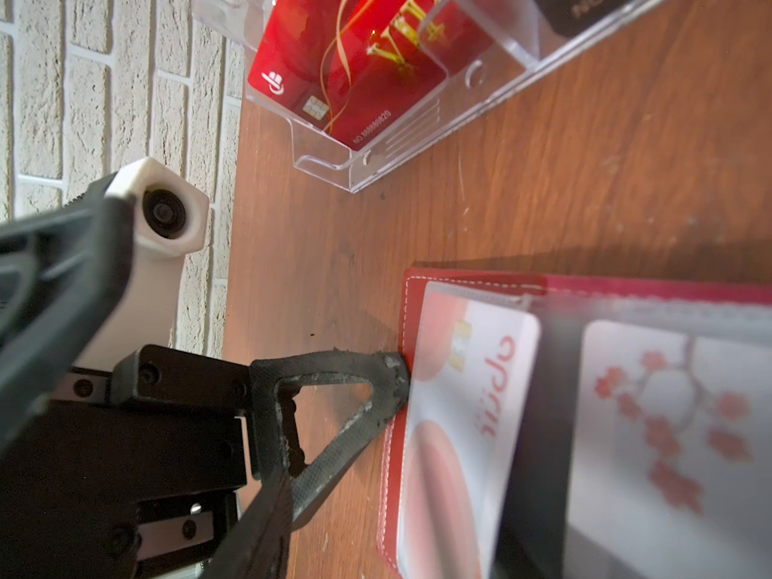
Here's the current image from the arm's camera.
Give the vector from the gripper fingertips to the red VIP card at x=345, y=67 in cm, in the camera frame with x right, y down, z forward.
(-0.7, -12.3, 2.2)
